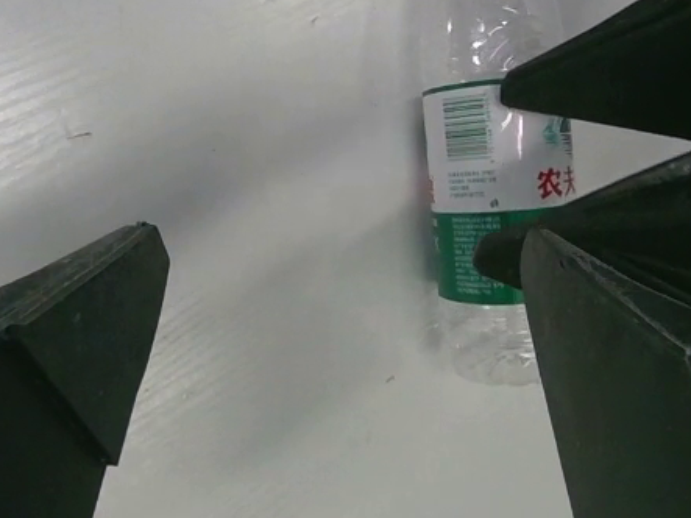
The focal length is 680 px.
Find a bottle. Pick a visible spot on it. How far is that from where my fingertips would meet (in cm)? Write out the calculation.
Where the fingertips would meet: pixel (340, 240), depth ≈ 14.9 cm
Bottle: pixel (487, 8), depth ≈ 29.7 cm
Forward = object depth - fingertip depth = 29.7 - 14.9 = 14.8 cm
Right of the fingertips ≈ 6.0 cm
Down from the fingertips ≈ -8.5 cm
Distance = sqrt(forward^2 + right^2 + down^2) = sqrt(14.8^2 + 6.0^2 + (-8.5)^2) = 18.1 cm
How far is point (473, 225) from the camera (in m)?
0.279
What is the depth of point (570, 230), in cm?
18.0
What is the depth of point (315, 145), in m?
0.296
